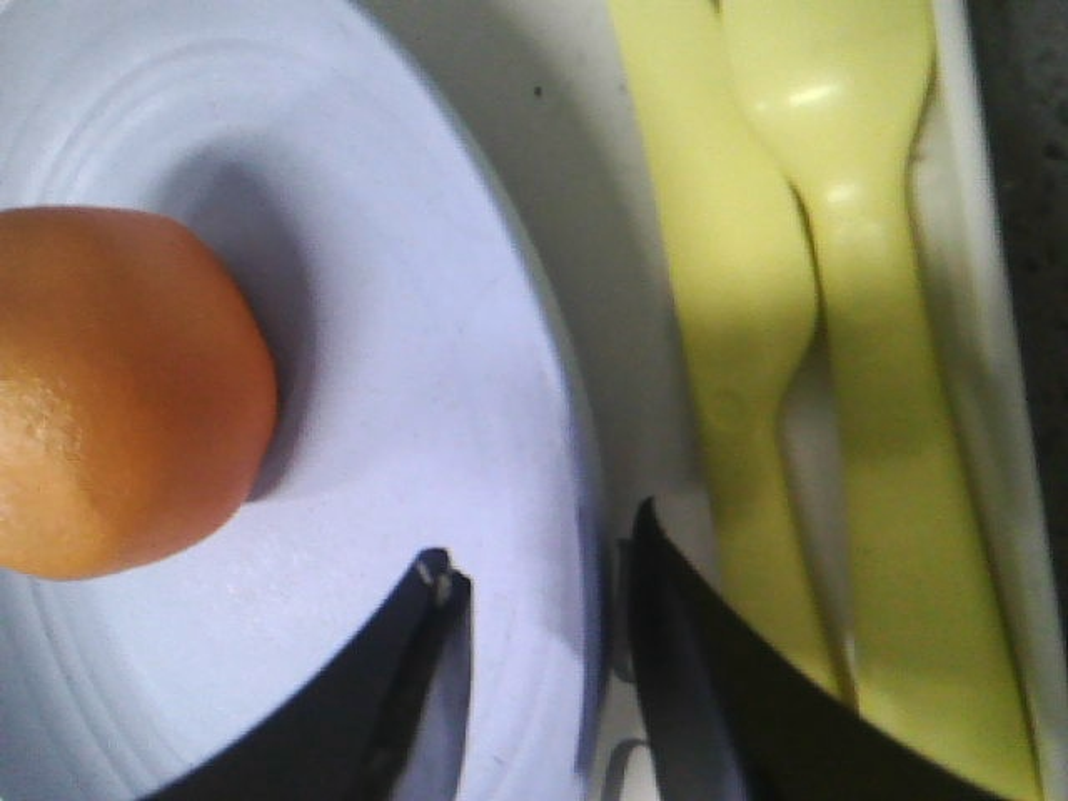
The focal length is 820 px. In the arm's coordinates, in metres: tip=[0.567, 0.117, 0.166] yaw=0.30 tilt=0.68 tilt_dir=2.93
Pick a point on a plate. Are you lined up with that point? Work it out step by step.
Plate: at (269, 124)
Where the gripper would land, going straight down: (572, 595)
Error right in the image ~ -0.075 m
Error up in the image ~ 0.083 m
Image right, in the arm's axes = (cos(yaw), sin(yaw)) = (cos(0.30), sin(0.30)) = (0.955, 0.296)
Image up, in the arm's axes = (-sin(yaw), cos(yaw)) = (-0.296, 0.955)
Move = error right * image right + error up * image up = -0.075 * (0.955, 0.296) + 0.083 * (-0.296, 0.955) = (-0.096, 0.057) m
New position = tip + move = (0.567, 0.117) + (-0.096, 0.057) = (0.471, 0.174) m
Length of the move = sqrt((-0.096)**2 + 0.057**2) = 0.112 m
Lined up (within 0.02 m)? 0.112 >= 0.02, so no
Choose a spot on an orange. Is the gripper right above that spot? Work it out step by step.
Orange: at (139, 392)
Where the gripper would land, going straight down: (572, 595)
Error right in the image ~ -0.066 m
Error up in the image ~ 0.031 m
Image right, in the arm's axes = (cos(yaw), sin(yaw)) = (cos(0.30), sin(0.30)) = (0.955, 0.296)
Image up, in the arm's axes = (-sin(yaw), cos(yaw)) = (-0.296, 0.955)
Move = error right * image right + error up * image up = -0.066 * (0.955, 0.296) + 0.031 * (-0.296, 0.955) = (-0.072, 0.010) m
New position = tip + move = (0.567, 0.117) + (-0.072, 0.010) = (0.495, 0.127) m
Length of the move = sqrt((-0.072)**2 + 0.010**2) = 0.073 m
Lined up (within 0.02 m)? 0.073 >= 0.02, so no
